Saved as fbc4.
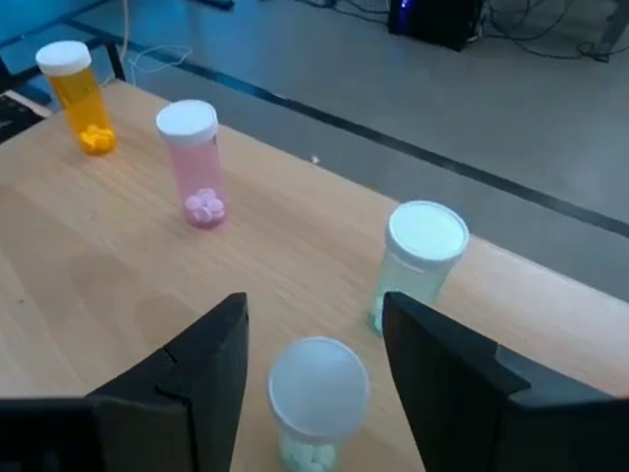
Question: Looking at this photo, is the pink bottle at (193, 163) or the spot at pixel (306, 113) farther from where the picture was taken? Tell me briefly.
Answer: The spot at pixel (306, 113) is further away.

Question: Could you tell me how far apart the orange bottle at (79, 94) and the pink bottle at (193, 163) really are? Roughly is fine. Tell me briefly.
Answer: Looks like 0.1 meters.

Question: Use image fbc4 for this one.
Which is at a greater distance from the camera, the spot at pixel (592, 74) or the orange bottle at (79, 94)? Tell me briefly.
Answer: I'd go with the spot at pixel (592, 74).

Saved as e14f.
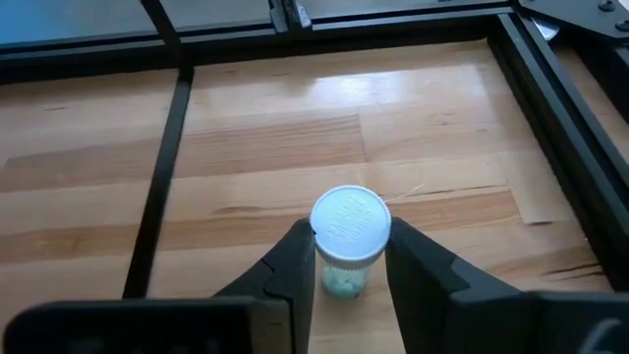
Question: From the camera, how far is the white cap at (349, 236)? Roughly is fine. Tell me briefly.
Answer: Roughly 0.1 meters.

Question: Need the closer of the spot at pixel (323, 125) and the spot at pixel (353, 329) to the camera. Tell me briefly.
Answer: The spot at pixel (353, 329) is in front.

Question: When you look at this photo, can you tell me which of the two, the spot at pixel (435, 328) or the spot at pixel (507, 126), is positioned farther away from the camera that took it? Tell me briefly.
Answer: the spot at pixel (507, 126)

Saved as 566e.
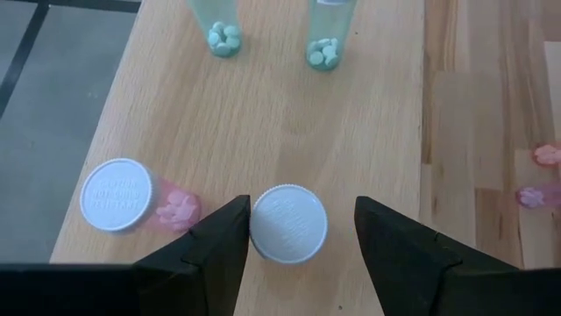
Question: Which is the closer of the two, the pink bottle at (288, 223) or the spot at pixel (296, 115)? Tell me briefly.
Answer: The pink bottle at (288, 223), I think.

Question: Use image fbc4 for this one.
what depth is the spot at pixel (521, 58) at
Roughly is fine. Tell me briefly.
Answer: Maybe 2.4 meters.

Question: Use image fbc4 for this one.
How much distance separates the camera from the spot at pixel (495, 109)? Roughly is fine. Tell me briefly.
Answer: Approximately 2.1 meters.

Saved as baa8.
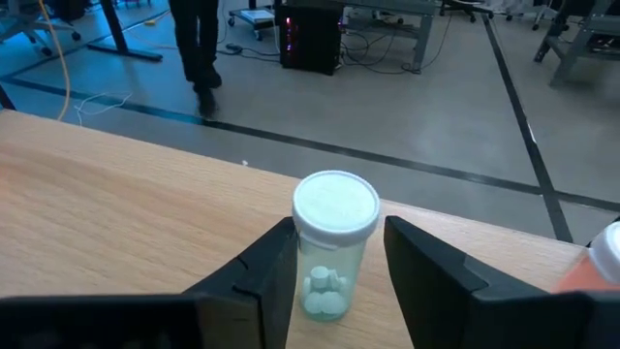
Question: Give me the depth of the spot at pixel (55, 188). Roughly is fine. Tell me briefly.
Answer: The spot at pixel (55, 188) sits about 0.2 meters away.

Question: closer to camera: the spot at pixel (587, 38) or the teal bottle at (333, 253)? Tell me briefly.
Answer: The teal bottle at (333, 253).

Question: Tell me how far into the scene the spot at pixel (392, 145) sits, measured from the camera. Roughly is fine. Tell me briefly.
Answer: The camera is 1.9 meters from the spot at pixel (392, 145).

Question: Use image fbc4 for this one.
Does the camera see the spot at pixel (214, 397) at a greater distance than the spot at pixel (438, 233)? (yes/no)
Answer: no

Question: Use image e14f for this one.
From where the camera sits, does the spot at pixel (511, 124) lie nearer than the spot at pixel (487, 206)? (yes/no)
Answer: no

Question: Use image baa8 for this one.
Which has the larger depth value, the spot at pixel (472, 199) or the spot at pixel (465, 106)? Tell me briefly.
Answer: The spot at pixel (465, 106) lies farther out.

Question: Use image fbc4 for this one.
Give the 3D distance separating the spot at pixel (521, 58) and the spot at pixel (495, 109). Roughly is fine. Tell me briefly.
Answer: Roughly 0.6 meters in a straight line.

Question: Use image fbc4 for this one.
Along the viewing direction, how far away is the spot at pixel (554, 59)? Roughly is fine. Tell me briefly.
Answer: The camera is 2.4 meters from the spot at pixel (554, 59).

